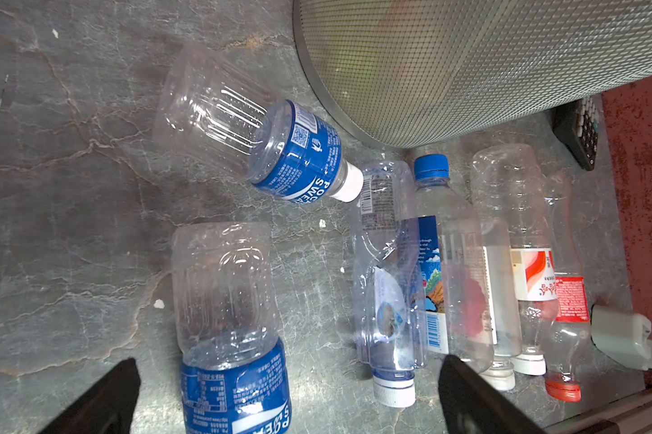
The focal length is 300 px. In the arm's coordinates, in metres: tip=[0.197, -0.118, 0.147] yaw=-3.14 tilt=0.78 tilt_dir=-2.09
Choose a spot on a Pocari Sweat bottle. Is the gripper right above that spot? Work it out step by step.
Pocari Sweat bottle: at (233, 369)
Spot straight below the gripper: (202, 311)
Gap right in the image ≈ 0.006 m
Gap up in the image ≈ -0.021 m
Image right, in the arm's axes = (cos(yaw), sin(yaw)) = (cos(-3.14), sin(-3.14)) = (-1.000, -0.002)
Image up, in the arm's axes = (-sin(yaw), cos(yaw)) = (0.002, -1.000)
Move = gap right × image right + gap up × image up = 0.006 × (-1.000, -0.002) + (-0.021) × (0.002, -1.000) = (-0.006, 0.021) m
Target = tip + move = (0.197, -0.118) + (-0.006, 0.021) = (0.191, -0.097) m
Length of the move = √((-0.006)² + 0.021²) = 0.022 m
Lined up (within 0.02 m)? 0.022 ≥ 0.02, so no
